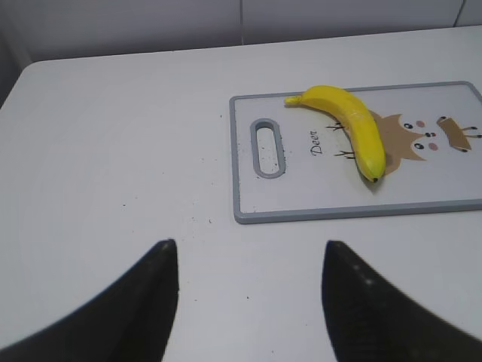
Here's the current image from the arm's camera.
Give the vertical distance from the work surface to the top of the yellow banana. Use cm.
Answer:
3.7
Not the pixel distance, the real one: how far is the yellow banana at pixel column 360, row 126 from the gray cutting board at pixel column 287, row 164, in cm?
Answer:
10.2
